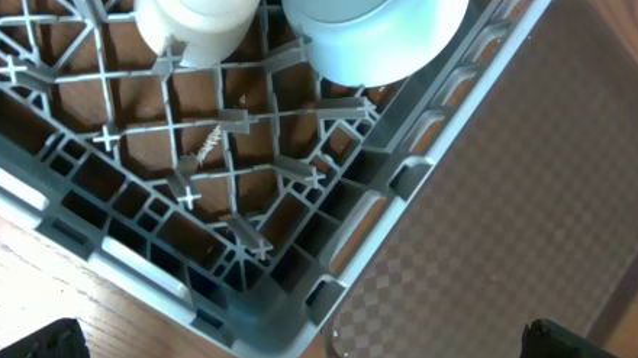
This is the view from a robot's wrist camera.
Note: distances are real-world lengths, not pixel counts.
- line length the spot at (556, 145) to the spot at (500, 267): 13.1 centimetres
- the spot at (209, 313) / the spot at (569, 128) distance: 39.0 centimetres
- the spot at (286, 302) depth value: 32.0 centimetres
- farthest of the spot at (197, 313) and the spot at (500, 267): The spot at (500, 267)
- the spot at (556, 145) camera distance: 46.8 centimetres
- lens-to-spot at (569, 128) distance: 47.2 centimetres
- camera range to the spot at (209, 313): 27.5 centimetres
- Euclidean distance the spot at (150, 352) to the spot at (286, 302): 12.0 centimetres
